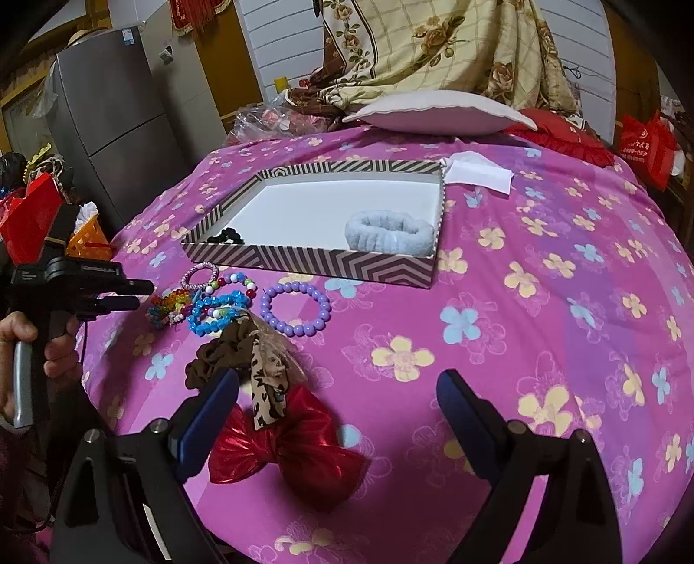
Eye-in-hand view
The depth of the white paper at (x=476, y=172) is 340 millimetres.
The camera is separated from the pale blue scrunchie at (x=390, y=232) by 229 millimetres.
Taking depth into account, the pink flowered bedspread at (x=541, y=326) and the white paper at (x=476, y=172) are 280 millimetres apart.
Relative to the camera, the pink flowered bedspread at (x=541, y=326) sits at a depth of 174 millimetres.
Checking the white pillow at (x=437, y=113) against the striped box at (x=347, y=265), the one with less depth is the striped box.
The camera depth at the red bow at (x=286, y=447) is 145 millimetres.
The estimated depth of the brown leopard scrunchie at (x=243, y=356) from the camera is 185 millimetres.
